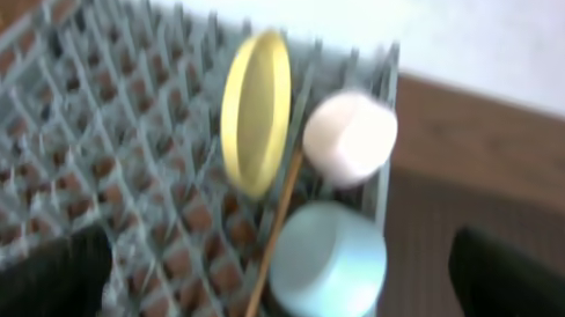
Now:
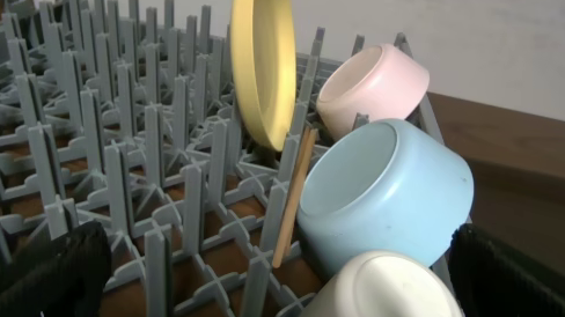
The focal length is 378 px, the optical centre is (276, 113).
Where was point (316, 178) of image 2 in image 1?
[285, 240]
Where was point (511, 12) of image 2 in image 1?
[514, 19]
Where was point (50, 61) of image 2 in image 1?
[81, 74]
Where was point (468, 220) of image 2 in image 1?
[374, 305]
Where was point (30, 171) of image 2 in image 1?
[85, 201]
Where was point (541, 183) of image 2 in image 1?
[493, 195]
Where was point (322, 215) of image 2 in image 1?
[284, 290]
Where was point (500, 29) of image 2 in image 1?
[501, 33]
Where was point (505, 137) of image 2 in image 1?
[480, 139]
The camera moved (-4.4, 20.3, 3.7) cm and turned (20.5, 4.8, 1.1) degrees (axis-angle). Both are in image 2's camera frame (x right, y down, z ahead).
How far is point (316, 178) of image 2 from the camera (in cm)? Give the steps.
Same point in image 1: (285, 240)
Lens distortion: small
Without the rotation = (285, 240) rotated by (-20.5, -4.8, -1.1) degrees = (256, 420)
Disparity in y = 420 - 178 = 242 px
Pixels from centre = 420 - 113 = 307 px
Depth = (focal length · move down - pixels from centre · move ahead) / disparity = (378 · 20.3 - 307 · 3.7) / 242 = (7673.4 - 1135.9) / 242 = 6537.5 / 242 = 27.0 cm
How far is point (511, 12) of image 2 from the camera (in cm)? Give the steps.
Same point in image 1: (514, 19)
Lens distortion: small
Without the rotation = (514, 19) rotated by (-20.5, -4.8, -1.1) degrees = (466, 154)
Disparity in y = 154 - 12 = 142 px
Pixels from centre = 154 - 113 = 41 px
Depth = (focal length · move down - pixels from centre · move ahead) / disparity = (378 · 20.3 - 41 · 3.7) / 142 = (7673.4 - 151.7) / 142 = 7521.7 / 142 = 53.0 cm
